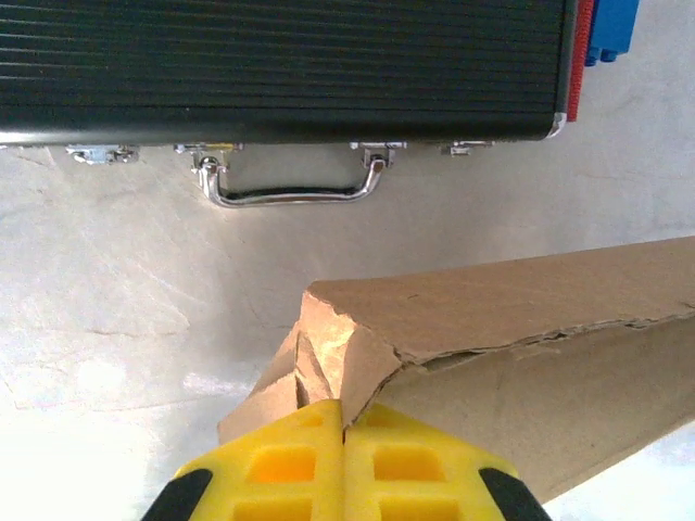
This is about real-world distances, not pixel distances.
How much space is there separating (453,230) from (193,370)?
20.3 centimetres

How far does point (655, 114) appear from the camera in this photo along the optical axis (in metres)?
0.334

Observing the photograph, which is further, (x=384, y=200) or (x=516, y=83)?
(x=384, y=200)

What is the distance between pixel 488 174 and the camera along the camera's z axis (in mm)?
305

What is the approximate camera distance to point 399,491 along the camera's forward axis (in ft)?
0.192

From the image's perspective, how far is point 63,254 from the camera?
24.1cm

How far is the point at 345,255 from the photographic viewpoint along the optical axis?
0.951 feet

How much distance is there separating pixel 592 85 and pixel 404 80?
19.1 cm

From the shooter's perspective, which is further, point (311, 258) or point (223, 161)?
point (311, 258)

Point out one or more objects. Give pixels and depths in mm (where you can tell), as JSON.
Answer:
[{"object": "chrome handle", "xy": [293, 193], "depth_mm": 260}, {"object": "case", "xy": [282, 65], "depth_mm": 189}, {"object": "box", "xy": [521, 326]}]

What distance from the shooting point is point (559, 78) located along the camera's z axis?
0.229m

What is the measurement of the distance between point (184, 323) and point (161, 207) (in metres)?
0.074

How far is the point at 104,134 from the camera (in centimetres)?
18.0

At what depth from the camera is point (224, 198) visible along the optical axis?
9.79 inches

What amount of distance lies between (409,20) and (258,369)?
227 millimetres

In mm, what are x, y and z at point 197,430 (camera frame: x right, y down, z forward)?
(-99, 115, 290)

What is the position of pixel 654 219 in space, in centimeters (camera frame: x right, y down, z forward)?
(26.7, -3.6, 36.0)

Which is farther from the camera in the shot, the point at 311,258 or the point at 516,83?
the point at 311,258
